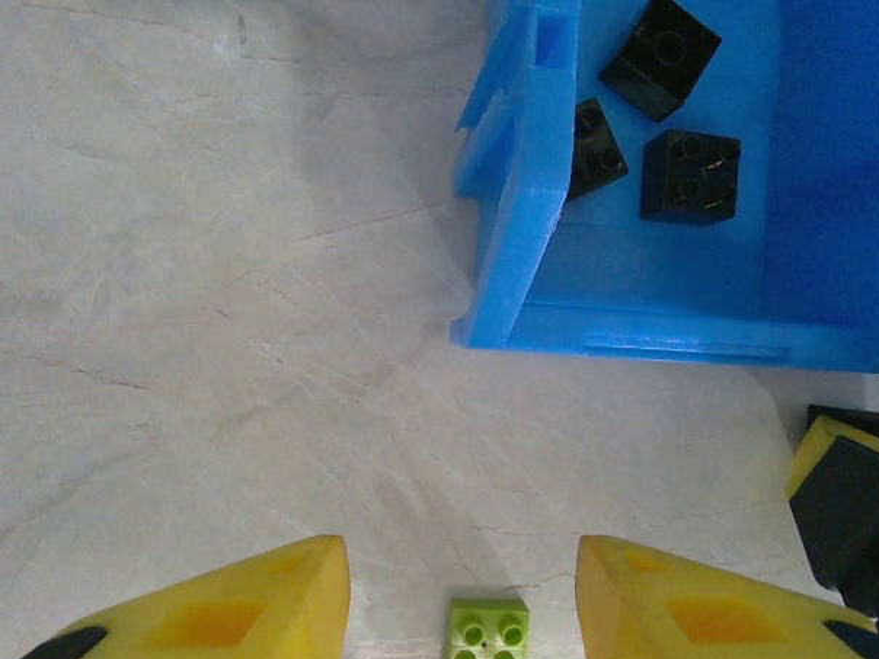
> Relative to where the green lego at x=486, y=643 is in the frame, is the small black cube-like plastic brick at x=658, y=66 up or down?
up
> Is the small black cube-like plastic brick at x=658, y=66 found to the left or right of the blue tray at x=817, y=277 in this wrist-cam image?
left
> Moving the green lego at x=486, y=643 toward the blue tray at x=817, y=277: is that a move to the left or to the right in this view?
right
